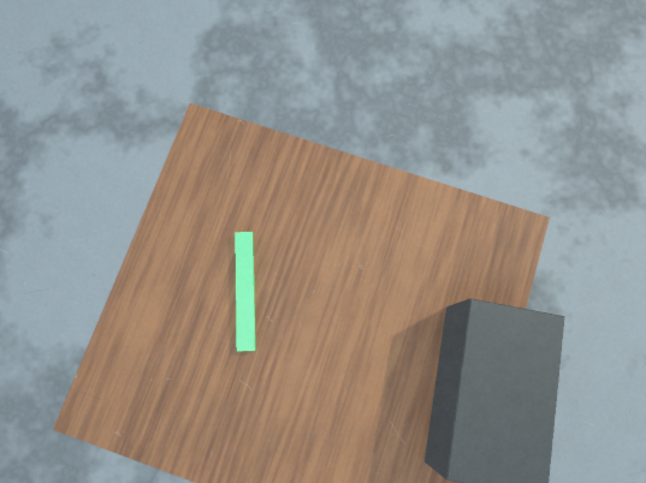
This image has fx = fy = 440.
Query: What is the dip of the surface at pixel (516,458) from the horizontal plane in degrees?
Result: 0°
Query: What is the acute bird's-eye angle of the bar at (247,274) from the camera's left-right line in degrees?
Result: 87°
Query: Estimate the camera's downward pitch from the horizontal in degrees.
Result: 74°
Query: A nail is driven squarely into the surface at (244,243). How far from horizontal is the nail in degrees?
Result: 90°
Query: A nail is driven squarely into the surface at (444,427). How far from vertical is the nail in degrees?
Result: 90°
